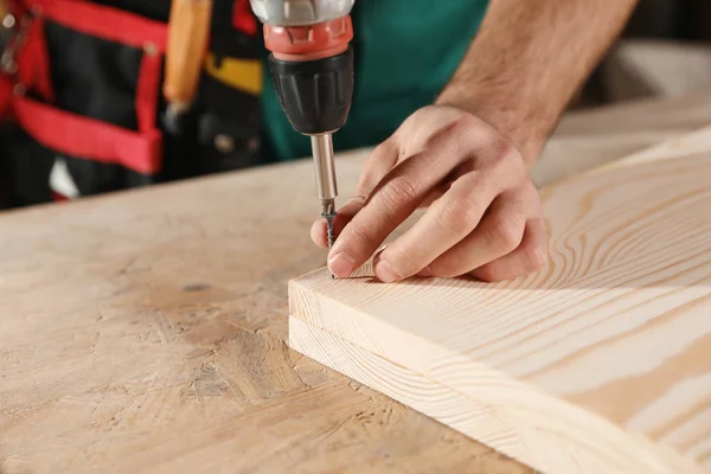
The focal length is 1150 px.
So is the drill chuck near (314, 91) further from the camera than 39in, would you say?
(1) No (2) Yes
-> 1
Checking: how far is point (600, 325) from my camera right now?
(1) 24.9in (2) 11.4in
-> 1
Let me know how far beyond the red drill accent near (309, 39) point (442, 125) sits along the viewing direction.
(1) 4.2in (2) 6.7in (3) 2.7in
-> 1
